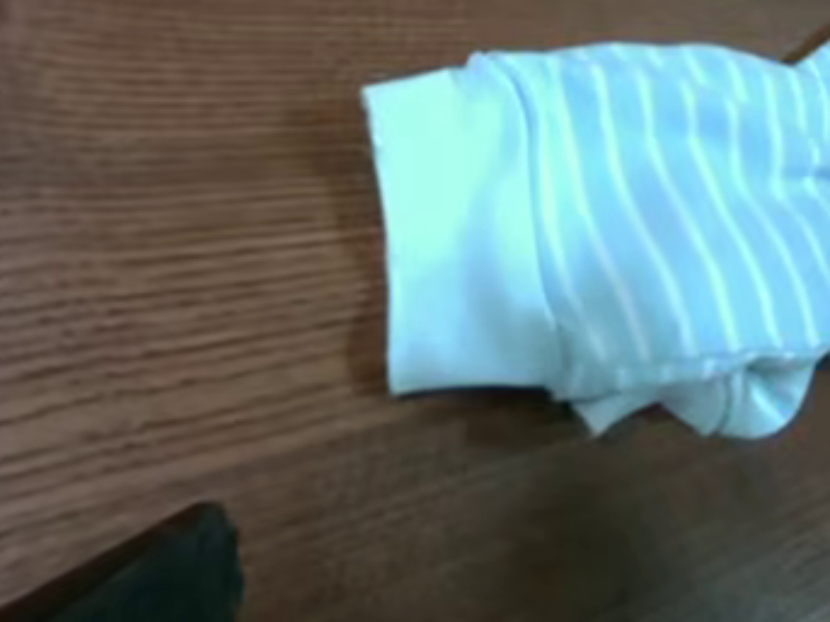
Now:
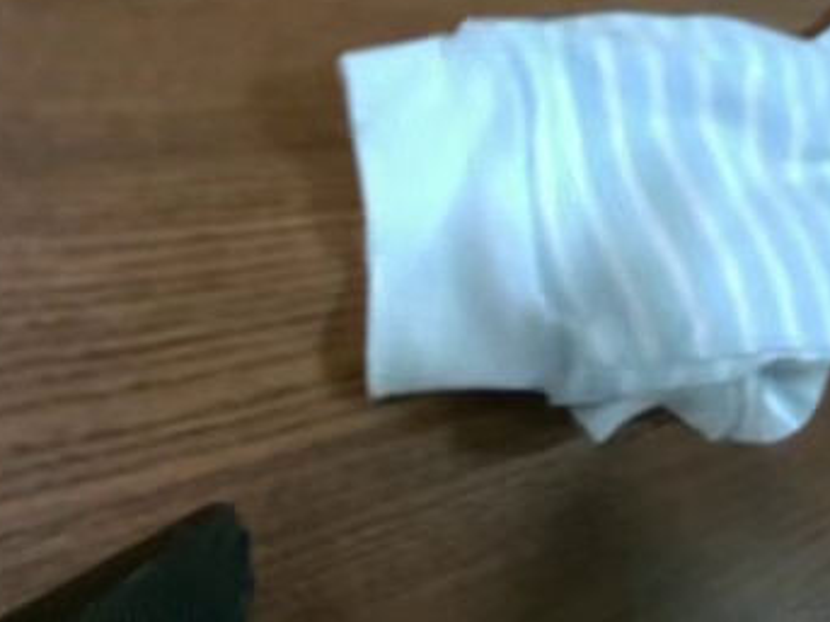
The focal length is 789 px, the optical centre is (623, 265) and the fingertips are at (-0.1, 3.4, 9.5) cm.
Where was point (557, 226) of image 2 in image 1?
[558, 238]
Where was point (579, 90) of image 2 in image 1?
[577, 115]
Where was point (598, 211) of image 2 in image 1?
[595, 225]
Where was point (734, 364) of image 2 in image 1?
[718, 362]
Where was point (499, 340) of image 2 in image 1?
[505, 342]
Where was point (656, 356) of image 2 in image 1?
[648, 356]
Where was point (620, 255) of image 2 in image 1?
[615, 264]
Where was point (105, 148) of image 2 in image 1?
[158, 173]
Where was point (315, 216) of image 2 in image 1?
[342, 231]
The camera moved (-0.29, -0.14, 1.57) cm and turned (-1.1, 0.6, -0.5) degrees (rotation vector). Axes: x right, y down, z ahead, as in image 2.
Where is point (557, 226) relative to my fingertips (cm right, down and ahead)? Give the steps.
Same point in image 1: (558, 238)
Lens distortion: small
Corrected for the turn = (558, 238) rotated by (1.1, -0.6, 0.5) degrees = (550, 222)
Disparity in x = 550 - 557 = -7 px, too small to triangulate
Depth ≈ 15.0 cm
Right of the camera = (x - centre x) * depth / focal length = (557 - 623) * 15.0 / 789 = -1.3 cm
Down from the camera = (y - centre y) * depth / focal length = (226 - 265) * 15.0 / 789 = -0.7 cm
Offset = (right, down, depth) - fingertips = (-1.3, -0.7, 15.0) - (-0.1, 3.4, 9.5) = (-1.2, -4.1, 5.5) cm
Between the fingers? no
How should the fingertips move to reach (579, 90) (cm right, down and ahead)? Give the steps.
Same point in image 1: (577, 115)
Lens distortion: small
Corrected for the turn = (577, 115) rotated by (1.1, -0.6, 0.5) degrees = (570, 99)
Disparity in x = 570 - 579 = -9 px, too small to triangulate
Depth ≈ 15.8 cm
Right of the camera = (x - centre x) * depth / focal length = (579 - 623) * 15.8 / 789 = -0.9 cm
Down from the camera = (y - centre y) * depth / focal length = (90 - 265) * 15.8 / 789 = -3.5 cm
Offset = (right, down, depth) - fingertips = (-0.9, -3.5, 15.8) - (-0.1, 3.4, 9.5) = (-0.8, -6.9, 6.3) cm
Between the fingers? no
